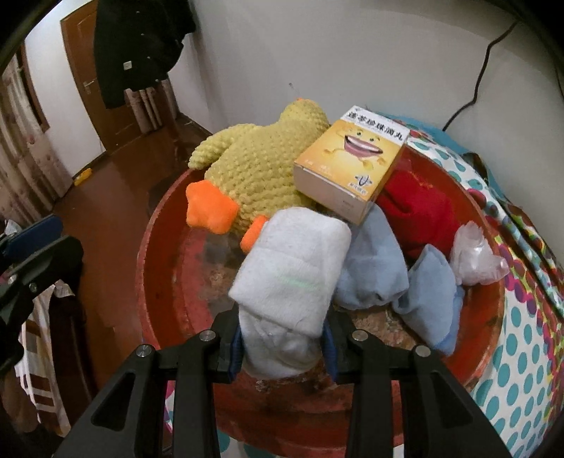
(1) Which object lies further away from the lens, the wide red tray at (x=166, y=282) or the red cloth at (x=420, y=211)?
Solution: The wide red tray.
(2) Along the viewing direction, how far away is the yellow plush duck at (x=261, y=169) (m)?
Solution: Approximately 0.148 m.
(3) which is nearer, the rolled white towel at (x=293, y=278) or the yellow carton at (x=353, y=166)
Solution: The rolled white towel.
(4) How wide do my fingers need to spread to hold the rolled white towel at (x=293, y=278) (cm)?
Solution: Approximately 4.1 cm.
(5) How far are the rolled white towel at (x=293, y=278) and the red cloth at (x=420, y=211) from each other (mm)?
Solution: Approximately 116 mm.
